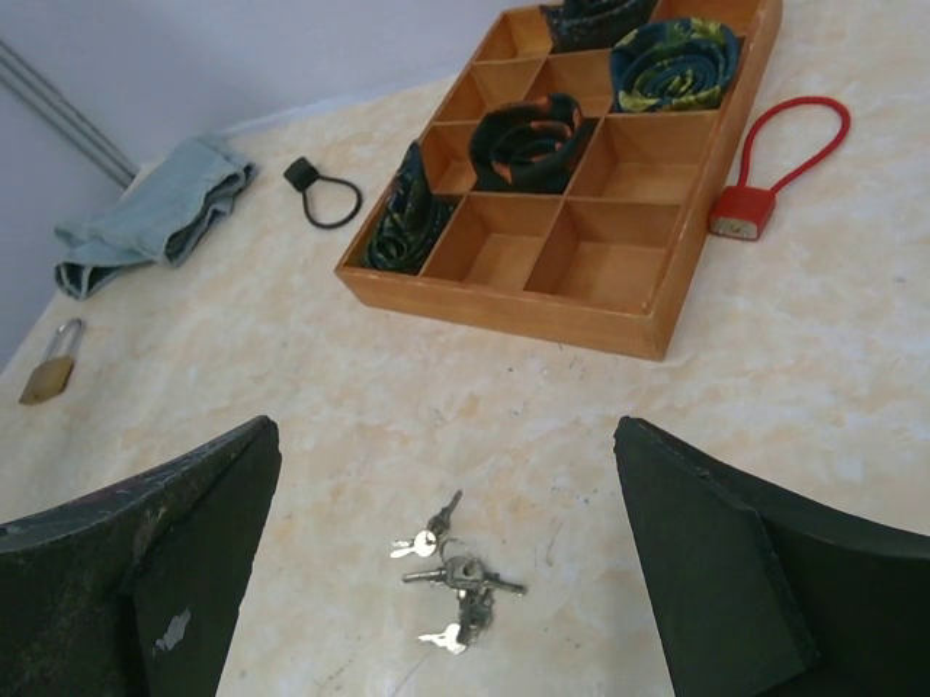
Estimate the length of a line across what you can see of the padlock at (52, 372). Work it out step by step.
Physical size ≈ 11.3 cm
Opposite edges: (34, 404), (83, 321)
Size in the image = √((83 − 34)² + (404 − 321)²) = 96 px
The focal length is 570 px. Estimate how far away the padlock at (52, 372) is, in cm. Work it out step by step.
Distance = focal length × physical size / size in the image = 570 × 11.3 / 96 = 67.1 cm
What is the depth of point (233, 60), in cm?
71.1
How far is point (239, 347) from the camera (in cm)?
53.8
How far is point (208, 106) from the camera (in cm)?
78.6
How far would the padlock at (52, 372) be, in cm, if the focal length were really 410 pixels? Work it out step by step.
Distance = focal length × physical size / size in the image = 410 × 11.3 / 96 = 48.3 cm
